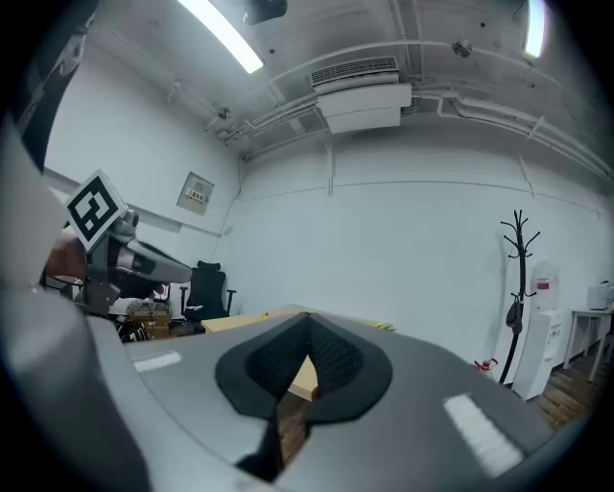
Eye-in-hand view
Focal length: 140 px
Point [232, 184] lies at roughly 2.431 m from the camera.
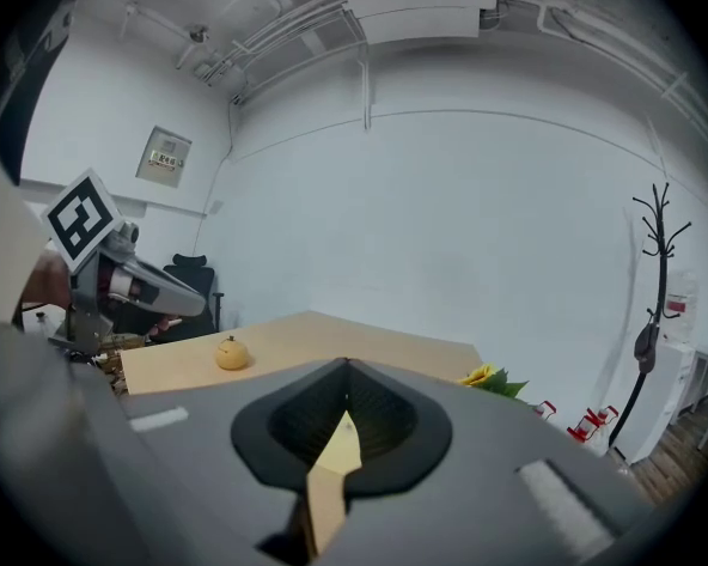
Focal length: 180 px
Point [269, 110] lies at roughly 1.361 m from the camera.
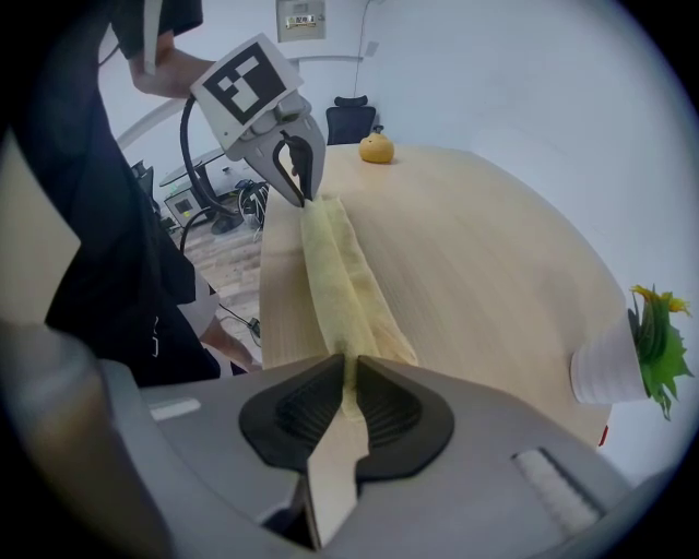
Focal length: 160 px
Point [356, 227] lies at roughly 0.227 m from the camera.
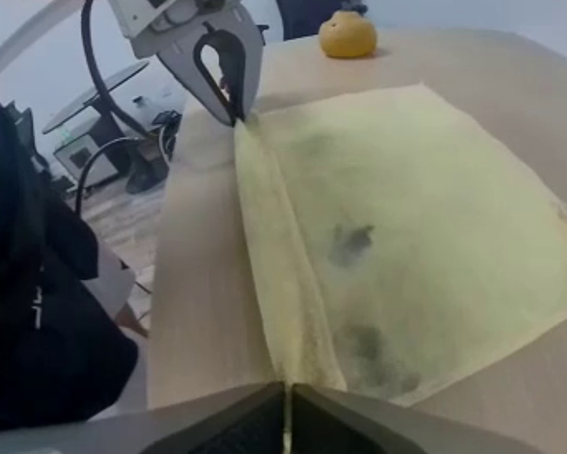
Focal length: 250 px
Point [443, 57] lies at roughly 0.352 m from the camera.
